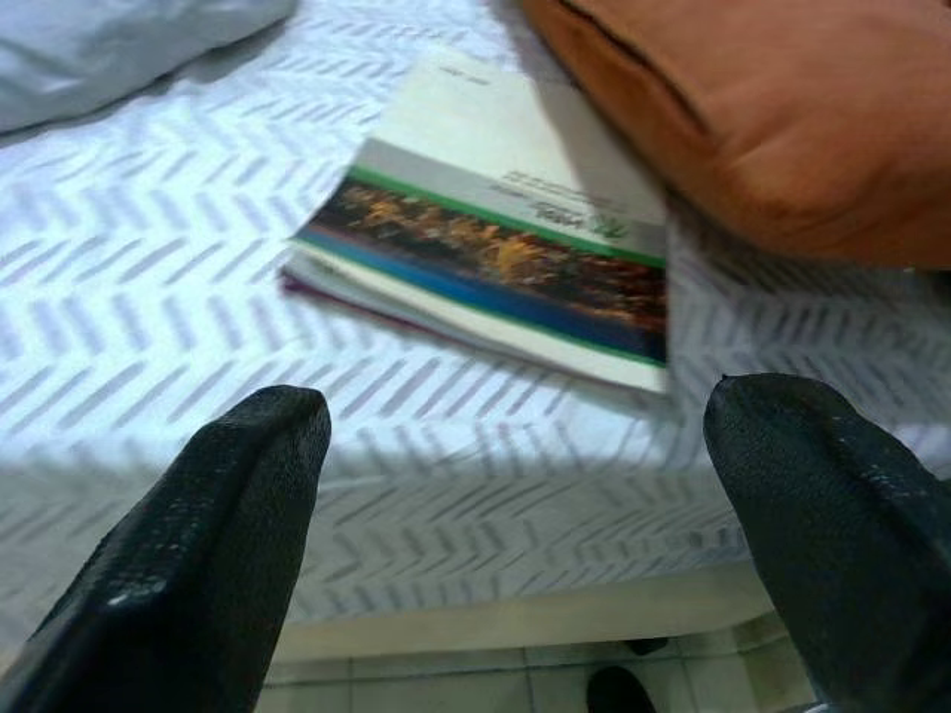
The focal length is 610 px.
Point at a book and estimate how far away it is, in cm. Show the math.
Location: (497, 245)
Endpoints: (352, 160), (665, 260)
Apparent size = sqrt((665 - 352)^2 + (260 - 160)^2) = 329 px
Physical size: about 19.7 cm
Distance = focal length * physical size / apparent size = 610 * 19.7 / 329 = 36.5 cm
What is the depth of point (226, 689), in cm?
6.5
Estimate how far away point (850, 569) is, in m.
0.066
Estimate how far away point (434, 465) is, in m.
0.278
